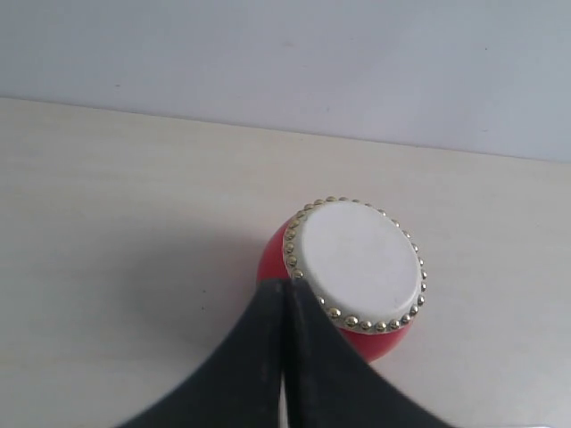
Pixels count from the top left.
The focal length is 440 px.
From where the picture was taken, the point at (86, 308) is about 376 mm away.
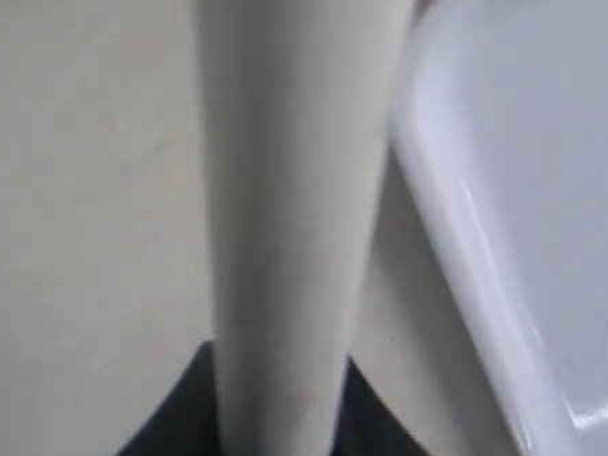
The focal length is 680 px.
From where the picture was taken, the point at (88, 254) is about 175 mm away.
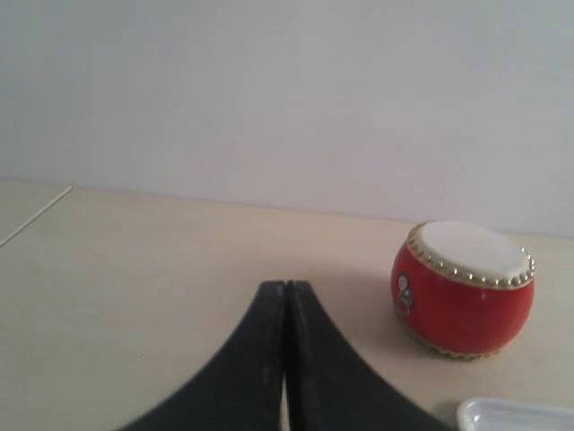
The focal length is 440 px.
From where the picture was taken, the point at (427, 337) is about 455 mm away.
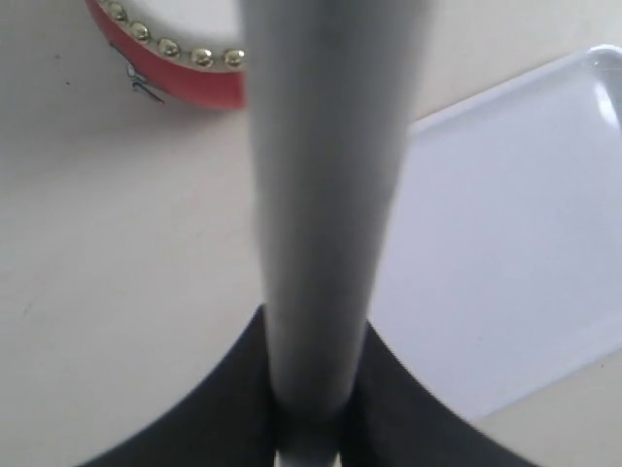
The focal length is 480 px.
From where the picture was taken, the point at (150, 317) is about 308 mm away.
